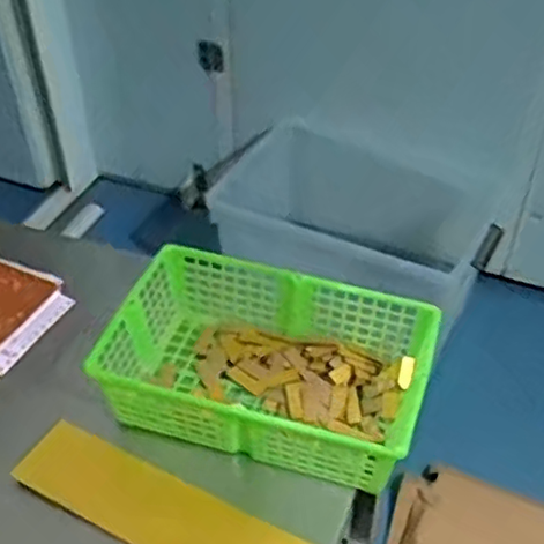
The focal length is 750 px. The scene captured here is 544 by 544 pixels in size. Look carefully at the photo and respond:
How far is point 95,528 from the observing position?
0.724 metres

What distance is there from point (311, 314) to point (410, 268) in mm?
704

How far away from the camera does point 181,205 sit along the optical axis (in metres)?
2.105

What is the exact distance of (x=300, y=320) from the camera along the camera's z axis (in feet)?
2.917

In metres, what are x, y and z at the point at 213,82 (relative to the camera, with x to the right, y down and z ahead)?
(-0.145, -0.469, 1.920)

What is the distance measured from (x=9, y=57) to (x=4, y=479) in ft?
4.553

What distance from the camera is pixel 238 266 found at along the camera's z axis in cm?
86.9

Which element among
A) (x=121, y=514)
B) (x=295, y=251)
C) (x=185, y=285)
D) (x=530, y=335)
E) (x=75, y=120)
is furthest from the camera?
(x=75, y=120)

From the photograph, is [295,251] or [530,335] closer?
[295,251]

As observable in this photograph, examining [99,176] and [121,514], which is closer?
[121,514]

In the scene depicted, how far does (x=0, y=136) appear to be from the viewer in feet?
6.819

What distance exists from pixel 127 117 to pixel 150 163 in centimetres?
13.2

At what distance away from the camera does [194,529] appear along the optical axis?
718 millimetres

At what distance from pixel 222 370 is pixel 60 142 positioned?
4.500 ft

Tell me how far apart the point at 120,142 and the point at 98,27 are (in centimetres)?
29.2

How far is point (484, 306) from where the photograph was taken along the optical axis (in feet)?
5.972

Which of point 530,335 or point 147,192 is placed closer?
point 530,335

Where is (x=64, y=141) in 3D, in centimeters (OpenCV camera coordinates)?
(-55.2, -34.5, 205.7)

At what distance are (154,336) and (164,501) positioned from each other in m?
0.213

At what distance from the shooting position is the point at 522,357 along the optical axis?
1.820m

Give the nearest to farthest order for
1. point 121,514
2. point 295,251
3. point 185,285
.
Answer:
point 121,514 → point 185,285 → point 295,251

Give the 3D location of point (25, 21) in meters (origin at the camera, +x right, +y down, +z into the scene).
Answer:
(-0.583, -0.592, 1.862)

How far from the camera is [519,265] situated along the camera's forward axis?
196.8 cm
